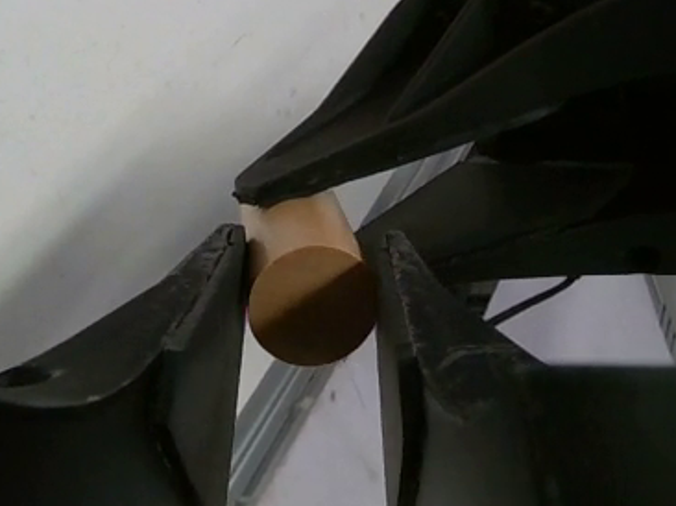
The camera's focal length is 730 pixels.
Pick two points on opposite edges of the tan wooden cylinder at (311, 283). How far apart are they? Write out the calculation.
Physical span ~ 3.4 cm
Endpoints: (305, 198), (317, 363)
Apparent span = sqrt((317 - 305)**2 + (363 - 198)**2) = 165 px
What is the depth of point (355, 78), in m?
0.180
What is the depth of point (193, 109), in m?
0.397
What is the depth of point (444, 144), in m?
0.152
